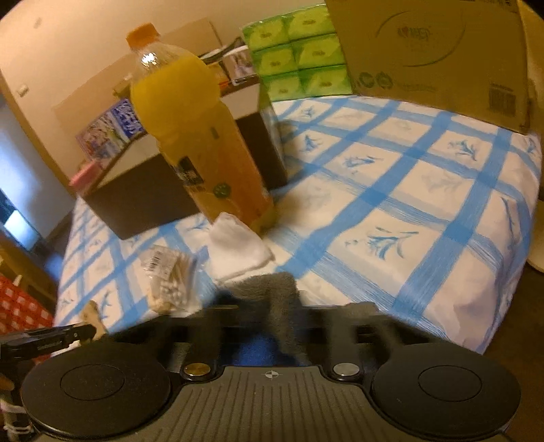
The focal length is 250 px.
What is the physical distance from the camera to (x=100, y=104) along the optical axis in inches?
49.80

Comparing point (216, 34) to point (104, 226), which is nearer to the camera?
point (104, 226)

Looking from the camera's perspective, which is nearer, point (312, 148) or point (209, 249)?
point (209, 249)

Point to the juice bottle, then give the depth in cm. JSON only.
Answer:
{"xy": [200, 143], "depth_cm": 22.1}

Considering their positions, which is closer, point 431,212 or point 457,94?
point 431,212

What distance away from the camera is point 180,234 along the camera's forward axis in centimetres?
37.1

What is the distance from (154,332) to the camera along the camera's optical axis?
0.239 ft

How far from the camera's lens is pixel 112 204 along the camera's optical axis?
1.205ft

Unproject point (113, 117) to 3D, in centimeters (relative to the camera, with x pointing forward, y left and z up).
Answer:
(82.2, 65.6, 48.8)

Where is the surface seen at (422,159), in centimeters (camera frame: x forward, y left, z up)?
(29.4, -20.7, 10.4)

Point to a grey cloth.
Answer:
(272, 289)

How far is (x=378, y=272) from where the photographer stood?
21.3cm

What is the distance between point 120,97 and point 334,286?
67.28 inches

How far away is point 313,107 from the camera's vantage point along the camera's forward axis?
525 millimetres

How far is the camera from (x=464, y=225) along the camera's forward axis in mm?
204

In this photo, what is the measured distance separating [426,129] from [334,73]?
0.965ft

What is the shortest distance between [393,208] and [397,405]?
0.254 m

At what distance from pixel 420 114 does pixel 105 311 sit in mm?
621

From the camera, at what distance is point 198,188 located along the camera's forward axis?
25.4cm
